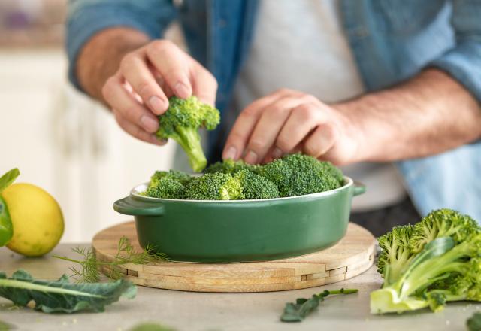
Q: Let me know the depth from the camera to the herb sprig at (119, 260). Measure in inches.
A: I'd estimate 38.3 in.
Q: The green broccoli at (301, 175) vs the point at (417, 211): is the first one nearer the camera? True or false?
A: true
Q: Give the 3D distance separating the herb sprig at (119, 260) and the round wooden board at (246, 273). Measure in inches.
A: Close to 5.3 in.
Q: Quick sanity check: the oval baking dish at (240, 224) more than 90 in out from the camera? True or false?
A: false
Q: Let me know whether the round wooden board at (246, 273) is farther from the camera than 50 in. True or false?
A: false
